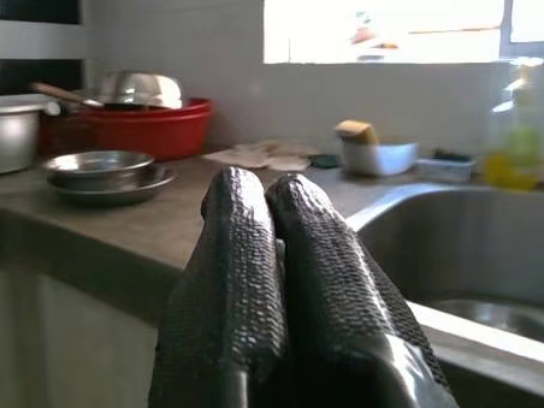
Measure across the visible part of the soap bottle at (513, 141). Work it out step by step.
True size: about 18.9 cm
Opposite edges: (511, 188), (517, 60)
Apparent size = sqrt((517 - 511)^2 + (188 - 60)^2) = 128 px
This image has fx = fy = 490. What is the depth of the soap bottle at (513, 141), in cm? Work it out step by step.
Distance = focal length * true size / apparent size = 490 * 18.9 / 128 = 72.4 cm
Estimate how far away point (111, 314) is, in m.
0.58
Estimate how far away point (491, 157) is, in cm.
74.7
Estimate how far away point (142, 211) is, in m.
0.65
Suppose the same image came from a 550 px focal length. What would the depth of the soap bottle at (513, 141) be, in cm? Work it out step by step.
Distance = focal length * true size / apparent size = 550 * 18.9 / 128 = 81.2 cm
